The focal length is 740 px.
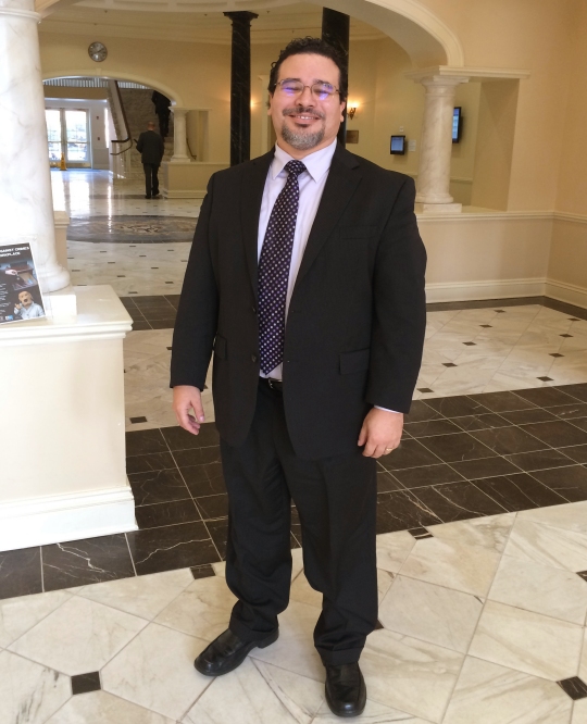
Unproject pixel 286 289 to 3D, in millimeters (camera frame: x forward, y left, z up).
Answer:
(1959, 19, 191)

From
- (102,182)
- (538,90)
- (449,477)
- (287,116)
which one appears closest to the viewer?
(287,116)

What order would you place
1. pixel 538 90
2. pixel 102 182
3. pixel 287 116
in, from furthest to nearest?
1. pixel 102 182
2. pixel 538 90
3. pixel 287 116

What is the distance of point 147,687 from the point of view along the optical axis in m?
2.32

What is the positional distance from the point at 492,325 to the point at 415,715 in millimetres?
5361

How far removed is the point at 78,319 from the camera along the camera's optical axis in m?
3.04

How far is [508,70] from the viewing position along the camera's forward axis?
302 inches

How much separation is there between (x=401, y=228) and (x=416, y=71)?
6.70 meters

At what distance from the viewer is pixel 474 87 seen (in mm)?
11438

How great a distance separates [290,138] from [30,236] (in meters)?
1.56

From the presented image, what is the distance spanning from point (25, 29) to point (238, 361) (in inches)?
71.5

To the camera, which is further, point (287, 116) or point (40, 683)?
point (40, 683)

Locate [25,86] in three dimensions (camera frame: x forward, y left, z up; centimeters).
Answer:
(295, 107, 110)

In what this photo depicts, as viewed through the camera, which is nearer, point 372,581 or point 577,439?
point 372,581

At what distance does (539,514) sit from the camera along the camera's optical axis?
11.6 ft

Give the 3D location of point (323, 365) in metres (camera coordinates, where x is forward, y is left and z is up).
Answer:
(1.96, -0.08, -0.01)

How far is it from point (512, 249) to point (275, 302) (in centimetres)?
708

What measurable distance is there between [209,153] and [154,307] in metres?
11.9

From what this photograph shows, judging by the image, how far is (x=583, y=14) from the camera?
770 cm

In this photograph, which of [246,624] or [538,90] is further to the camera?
[538,90]

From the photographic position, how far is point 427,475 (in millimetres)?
3943

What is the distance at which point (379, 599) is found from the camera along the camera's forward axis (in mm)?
2834

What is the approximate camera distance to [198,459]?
4035mm
